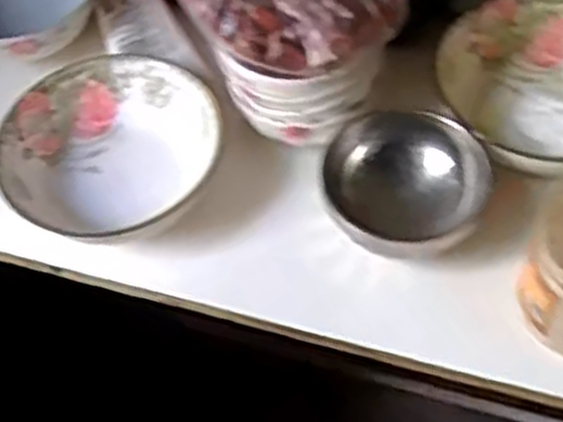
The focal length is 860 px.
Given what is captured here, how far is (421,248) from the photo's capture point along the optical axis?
1.892ft

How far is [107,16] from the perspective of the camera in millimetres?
727

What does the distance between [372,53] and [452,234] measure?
5.33 inches

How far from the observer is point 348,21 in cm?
55.1

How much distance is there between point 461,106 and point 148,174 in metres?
0.25

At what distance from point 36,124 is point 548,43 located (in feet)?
1.35

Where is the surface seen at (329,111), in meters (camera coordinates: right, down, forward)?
(0.033, -0.069, 0.594)

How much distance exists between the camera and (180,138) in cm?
65.2

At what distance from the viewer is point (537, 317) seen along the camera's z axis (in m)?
0.55

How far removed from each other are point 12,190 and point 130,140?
0.10m

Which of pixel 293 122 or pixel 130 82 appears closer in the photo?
pixel 293 122

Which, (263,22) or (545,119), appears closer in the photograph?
(263,22)

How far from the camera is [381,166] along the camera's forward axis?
61.4 cm

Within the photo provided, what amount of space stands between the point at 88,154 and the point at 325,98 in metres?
0.20

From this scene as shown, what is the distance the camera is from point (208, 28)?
56.0 cm

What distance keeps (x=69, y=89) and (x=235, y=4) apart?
179mm

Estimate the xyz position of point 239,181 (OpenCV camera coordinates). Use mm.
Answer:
(-33, -23, 663)

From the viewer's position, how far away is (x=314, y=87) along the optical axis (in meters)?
0.57

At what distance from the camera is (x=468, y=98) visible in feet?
2.22

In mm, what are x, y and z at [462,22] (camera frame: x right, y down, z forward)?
(142, -149, 675)
